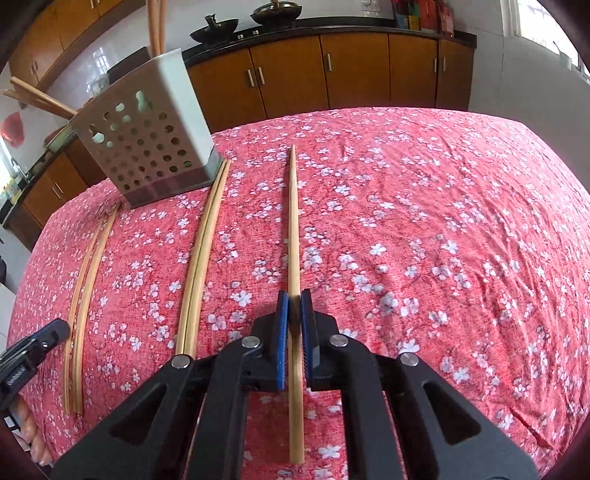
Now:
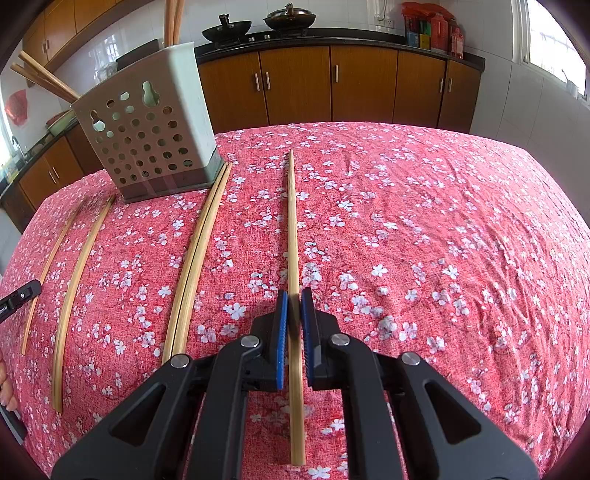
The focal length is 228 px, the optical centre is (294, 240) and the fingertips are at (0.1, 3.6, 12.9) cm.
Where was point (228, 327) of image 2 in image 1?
[236, 314]
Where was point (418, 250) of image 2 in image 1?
[416, 228]
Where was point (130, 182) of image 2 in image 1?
[134, 188]
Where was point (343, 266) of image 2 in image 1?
[342, 247]
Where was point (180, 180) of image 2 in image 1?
[182, 181]
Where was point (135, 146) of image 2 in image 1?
[135, 153]
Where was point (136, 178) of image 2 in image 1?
[140, 183]
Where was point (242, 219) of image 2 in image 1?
[243, 211]
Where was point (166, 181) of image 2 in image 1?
[169, 183]
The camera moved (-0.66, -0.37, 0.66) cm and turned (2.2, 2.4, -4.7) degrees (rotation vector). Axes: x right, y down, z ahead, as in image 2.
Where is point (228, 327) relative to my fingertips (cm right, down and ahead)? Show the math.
In image 1: (236, 314)
Lens distortion: too large to triangulate
Depth by eye: about 12.4 cm
Right of the camera: about -3.9 cm
Down from the camera: about 5.2 cm
Offset = (right, down, depth) - fingertips = (-3.9, 5.2, 12.4) - (0.1, 3.6, 12.9) = (-4.0, 1.6, -0.5) cm
Between the fingers? maybe
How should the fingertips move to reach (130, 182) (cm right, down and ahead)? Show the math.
In image 1: (134, 188)
Lens distortion: too large to triangulate
Depth by eye: about 20.1 cm
Right of the camera: about -18.4 cm
Down from the camera: about -6.4 cm
Offset = (right, down, depth) - fingertips = (-18.4, -6.4, 20.1) - (0.1, 3.6, 12.9) = (-18.5, -10.0, 7.2) cm
Between the fingers? no
